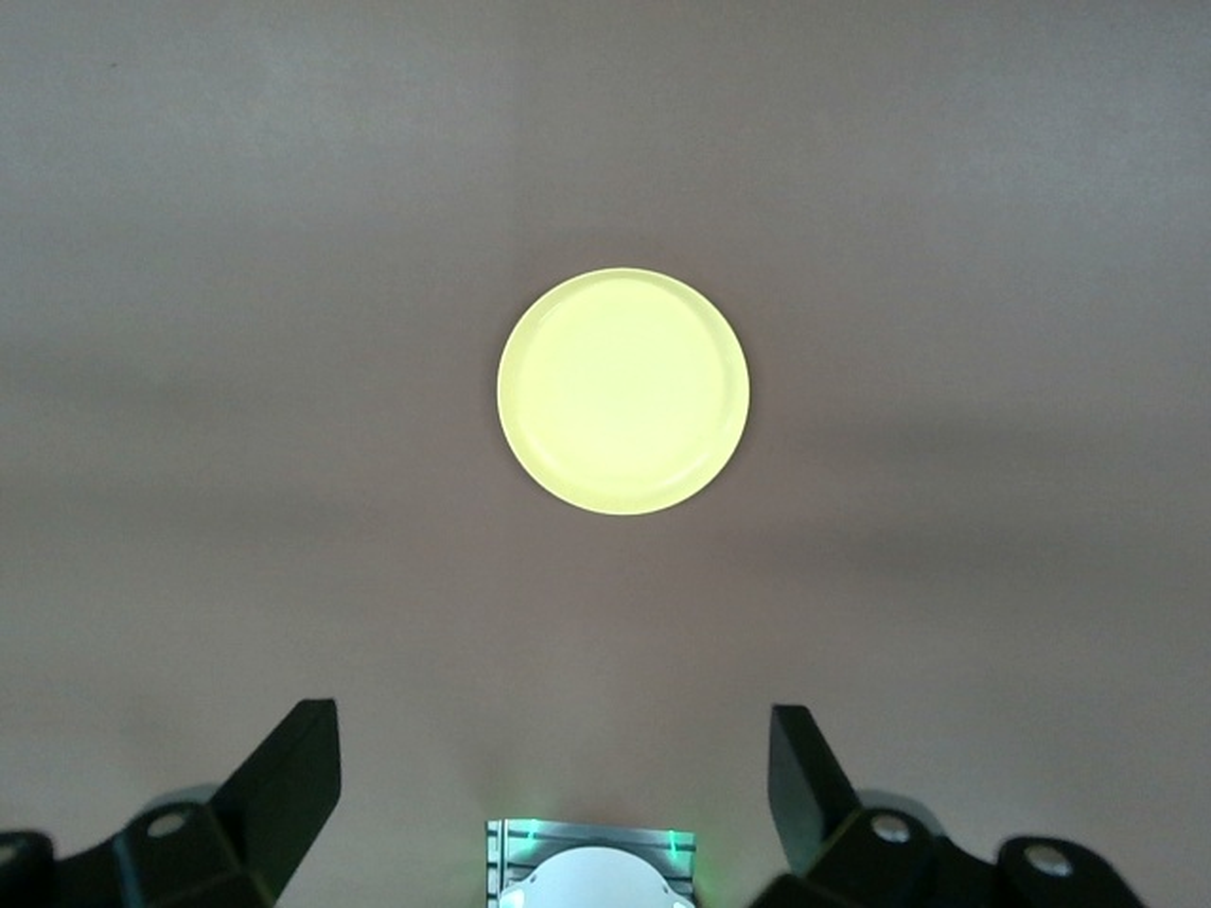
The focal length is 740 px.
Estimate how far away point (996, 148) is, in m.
0.496
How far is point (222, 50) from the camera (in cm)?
49.7
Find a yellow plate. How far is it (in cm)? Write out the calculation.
Location: (625, 373)
Endpoints: (498, 391), (748, 391)
Size in the image = 748 - 498 = 250 px
Real size ~ 18.6 cm
Depth = focal length * real size / size in the image = 740 * 18.6 / 250 = 55.1 cm
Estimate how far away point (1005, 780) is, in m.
0.647
